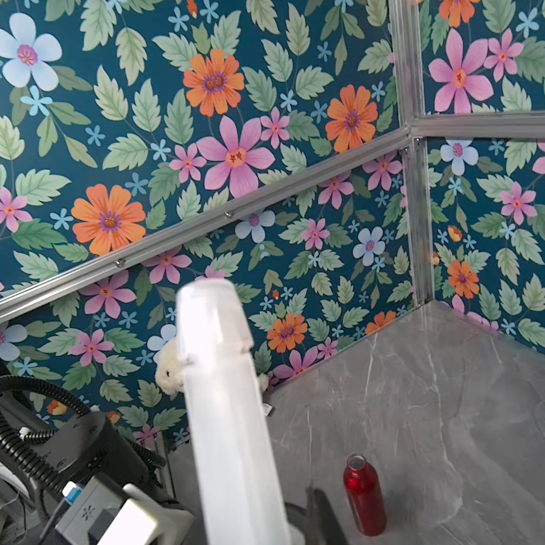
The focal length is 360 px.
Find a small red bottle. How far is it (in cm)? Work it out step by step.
Pixel: (361, 475)
Endpoints: (354, 454), (374, 535)
Size in the image = √((374 - 354)² + (535 - 454)²) = 83 px
Physical size ≈ 12.0 cm
Depth = focal length · physical size / size in the image = 360 · 12.0 / 83 = 52.0 cm
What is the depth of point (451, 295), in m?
0.857
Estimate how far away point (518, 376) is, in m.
0.663
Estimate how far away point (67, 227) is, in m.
0.607
